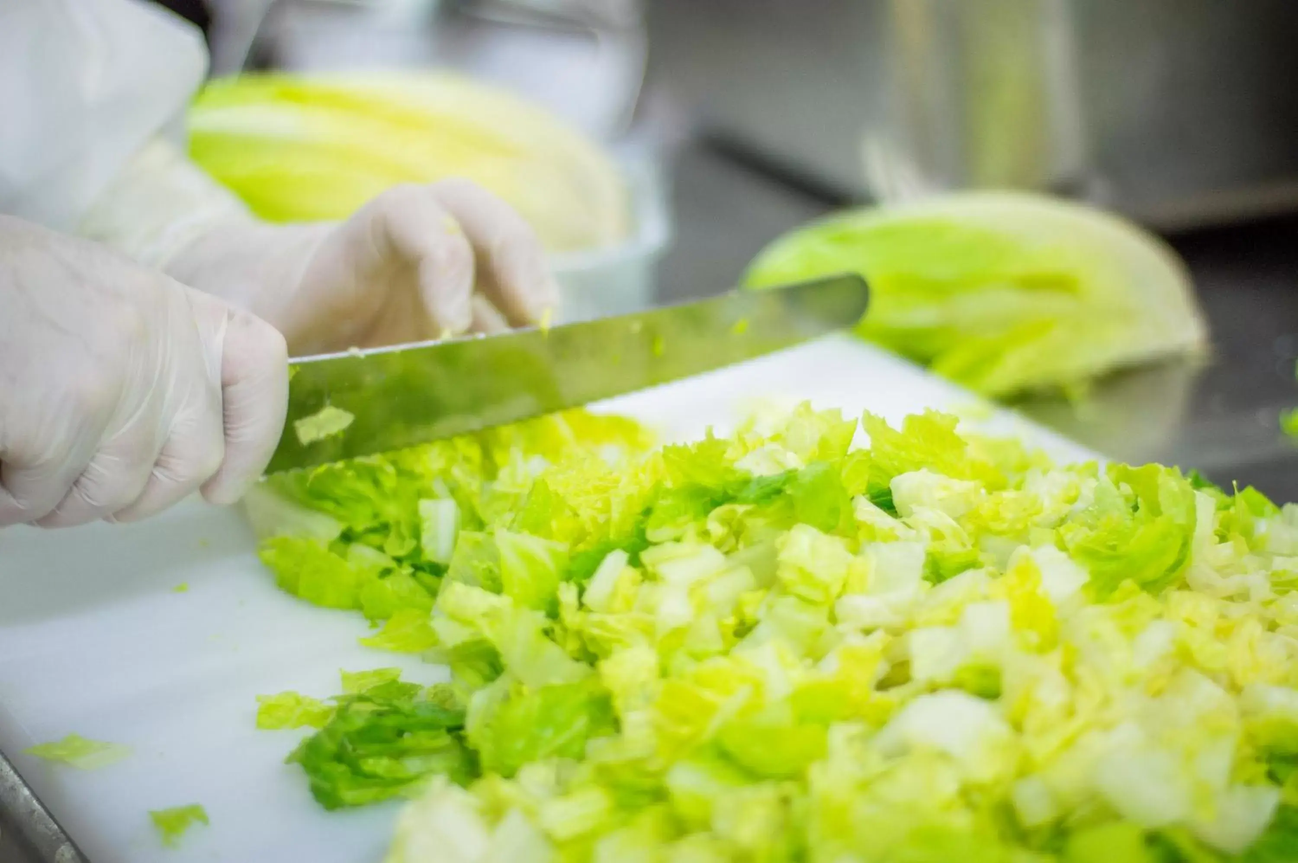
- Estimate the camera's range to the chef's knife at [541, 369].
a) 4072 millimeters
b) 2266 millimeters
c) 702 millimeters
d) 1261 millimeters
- c) 702 millimeters
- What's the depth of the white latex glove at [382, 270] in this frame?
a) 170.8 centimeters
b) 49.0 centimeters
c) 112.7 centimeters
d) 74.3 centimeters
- d) 74.3 centimeters
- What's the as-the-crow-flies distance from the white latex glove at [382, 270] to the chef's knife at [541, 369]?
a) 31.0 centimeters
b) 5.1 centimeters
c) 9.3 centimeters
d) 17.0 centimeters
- c) 9.3 centimeters
